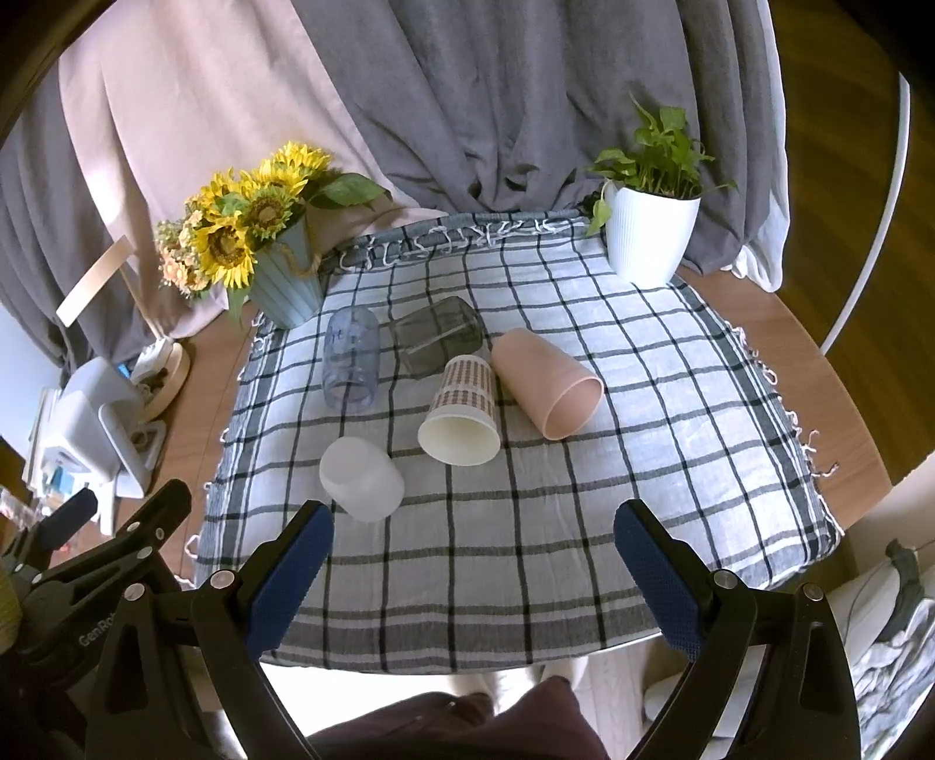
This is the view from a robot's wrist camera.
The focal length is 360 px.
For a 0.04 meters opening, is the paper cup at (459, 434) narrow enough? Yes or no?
No.
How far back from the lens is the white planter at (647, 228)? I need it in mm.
390
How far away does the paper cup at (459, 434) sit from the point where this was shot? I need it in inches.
12.6
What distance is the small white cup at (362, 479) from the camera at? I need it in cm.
28.1
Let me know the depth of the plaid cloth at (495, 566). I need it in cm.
28.0
